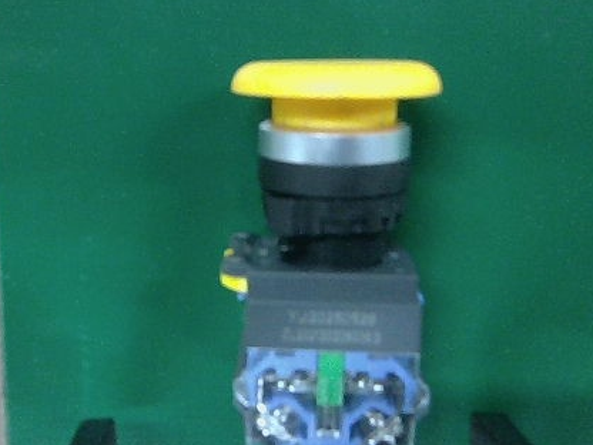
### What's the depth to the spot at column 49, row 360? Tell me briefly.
The z-distance from the camera to the spot at column 49, row 360 is 15.1 centimetres.

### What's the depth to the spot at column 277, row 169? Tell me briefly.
The z-distance from the camera to the spot at column 277, row 169 is 12.4 centimetres.

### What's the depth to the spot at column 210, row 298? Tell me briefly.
The z-distance from the camera to the spot at column 210, row 298 is 14.9 centimetres.

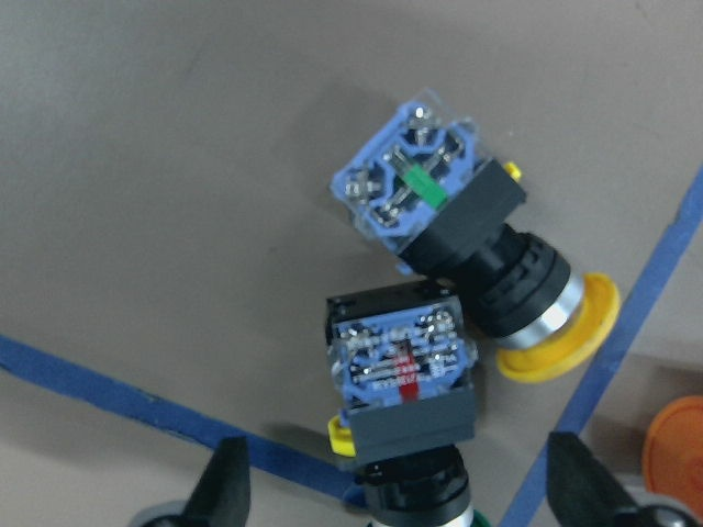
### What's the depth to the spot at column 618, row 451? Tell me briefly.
The z-distance from the camera to the spot at column 618, row 451 is 17.3 centimetres.

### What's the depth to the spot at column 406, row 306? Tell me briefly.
The z-distance from the camera to the spot at column 406, row 306 is 13.0 centimetres.

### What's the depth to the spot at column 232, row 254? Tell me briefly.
The z-distance from the camera to the spot at column 232, row 254 is 14.6 centimetres.

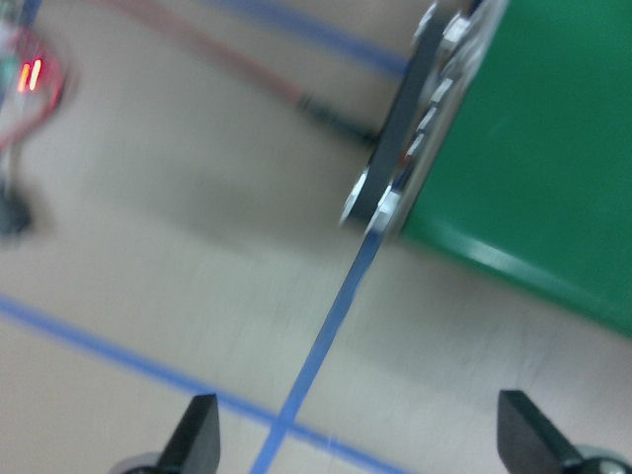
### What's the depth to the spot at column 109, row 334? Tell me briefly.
The z-distance from the camera to the spot at column 109, row 334 is 28.4 centimetres.

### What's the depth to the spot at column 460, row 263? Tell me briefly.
The z-distance from the camera to the spot at column 460, row 263 is 21.2 centimetres.

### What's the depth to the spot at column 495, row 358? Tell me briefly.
The z-distance from the camera to the spot at column 495, row 358 is 28.4 centimetres.

